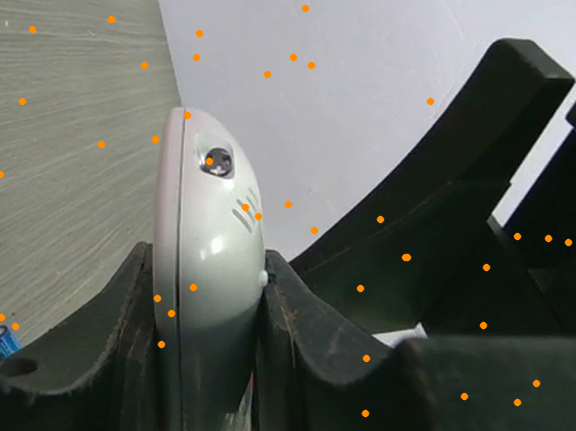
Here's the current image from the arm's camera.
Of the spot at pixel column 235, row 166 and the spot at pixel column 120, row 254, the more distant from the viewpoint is the spot at pixel column 120, row 254.
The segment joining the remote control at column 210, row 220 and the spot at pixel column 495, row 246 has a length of 10.6 centimetres.
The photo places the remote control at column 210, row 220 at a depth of 9.5 centimetres.
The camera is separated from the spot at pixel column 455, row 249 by 17.7 centimetres.
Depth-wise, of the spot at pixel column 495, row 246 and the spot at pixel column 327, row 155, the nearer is the spot at pixel column 495, row 246.
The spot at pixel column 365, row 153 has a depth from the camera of 74.7 centimetres.
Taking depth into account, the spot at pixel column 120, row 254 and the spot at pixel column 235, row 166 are 36.0 centimetres apart.
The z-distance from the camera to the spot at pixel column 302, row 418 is 6.5 centimetres.
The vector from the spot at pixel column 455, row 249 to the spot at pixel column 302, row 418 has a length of 12.3 centimetres.
